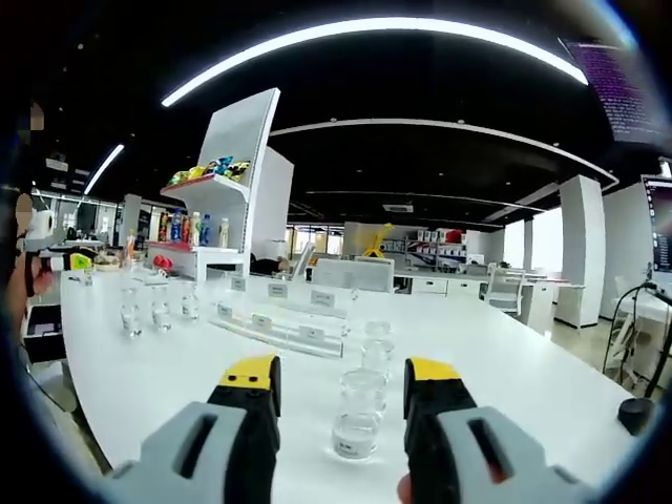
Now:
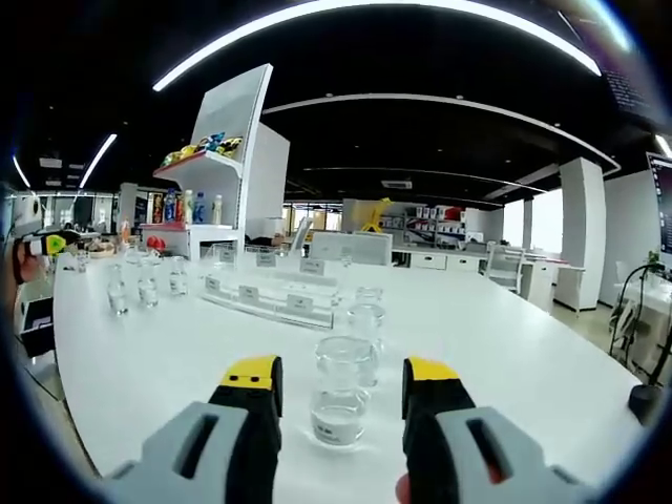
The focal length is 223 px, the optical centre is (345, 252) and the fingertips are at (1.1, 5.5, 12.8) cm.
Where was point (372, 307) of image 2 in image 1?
[382, 342]
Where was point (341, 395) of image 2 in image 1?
[359, 417]
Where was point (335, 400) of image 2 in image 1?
[353, 422]
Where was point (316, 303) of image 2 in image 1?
[327, 334]
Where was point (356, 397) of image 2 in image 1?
[372, 419]
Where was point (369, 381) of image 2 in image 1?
[381, 405]
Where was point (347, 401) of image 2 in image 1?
[363, 423]
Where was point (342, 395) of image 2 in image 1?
[359, 417]
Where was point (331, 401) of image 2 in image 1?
[350, 423]
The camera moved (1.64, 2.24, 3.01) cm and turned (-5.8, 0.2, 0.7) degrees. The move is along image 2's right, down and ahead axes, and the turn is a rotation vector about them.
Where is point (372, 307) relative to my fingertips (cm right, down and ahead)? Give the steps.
Same point in image 1: (382, 342)
Lens distortion: too large to triangulate
Depth ≈ 21.5 cm
Right of the camera = (x - centre x) × depth / focal length = (372 - 345) × 21.5 / 223 = 2.6 cm
Down from the camera = (y - centre y) × depth / focal length = (307 - 252) × 21.5 / 223 = 5.3 cm
From the fingertips = (right, down, depth) - fingertips = (2.6, 5.3, 21.5) - (1.1, 5.5, 12.8) = (1.5, -0.2, 8.7) cm
Between the fingers? no
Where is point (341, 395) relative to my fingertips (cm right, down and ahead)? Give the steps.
Same point in image 1: (359, 417)
Lens distortion: too large to triangulate
Depth ≈ 13.3 cm
Right of the camera ≈ -0.2 cm
Down from the camera ≈ 10.0 cm
From the fingertips = (right, down, depth) - fingertips = (-0.2, 10.0, 13.3) - (1.1, 5.5, 12.8) = (-1.3, 4.5, 0.5) cm
Between the fingers? no
